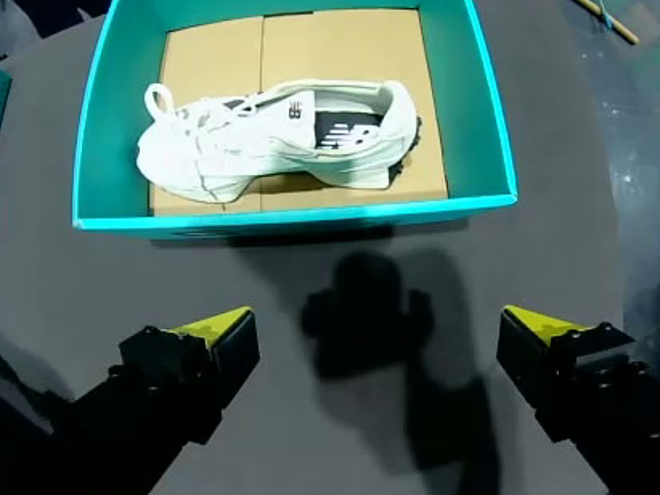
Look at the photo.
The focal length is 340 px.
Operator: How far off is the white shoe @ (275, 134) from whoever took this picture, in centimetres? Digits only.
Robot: 26.1
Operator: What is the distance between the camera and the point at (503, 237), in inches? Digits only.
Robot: 14.5
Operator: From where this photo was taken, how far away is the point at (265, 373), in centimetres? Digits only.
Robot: 36.8
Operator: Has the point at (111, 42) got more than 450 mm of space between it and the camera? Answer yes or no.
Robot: no
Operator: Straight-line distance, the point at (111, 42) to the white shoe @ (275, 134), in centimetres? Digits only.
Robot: 21.3
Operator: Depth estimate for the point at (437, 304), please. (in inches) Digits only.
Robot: 14.5
